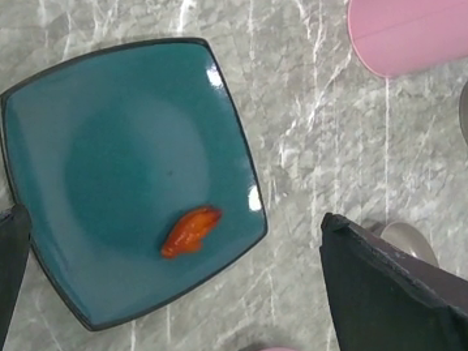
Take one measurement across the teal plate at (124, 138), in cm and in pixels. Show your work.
Real span: about 18.5 cm
Edges: (87, 55), (178, 295)
Span in pixels = sqrt((178 - 87)^2 + (295 - 55)^2) = 257 px
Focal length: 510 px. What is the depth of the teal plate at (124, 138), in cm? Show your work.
Distance = focal length * real span / span in pixels = 510 * 18.5 / 257 = 36.7 cm
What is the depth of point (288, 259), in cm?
46.1
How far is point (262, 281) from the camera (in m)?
0.44
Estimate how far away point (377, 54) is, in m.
0.51
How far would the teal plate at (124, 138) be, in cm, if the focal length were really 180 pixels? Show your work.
Distance = focal length * real span / span in pixels = 180 * 18.5 / 257 = 13.0 cm
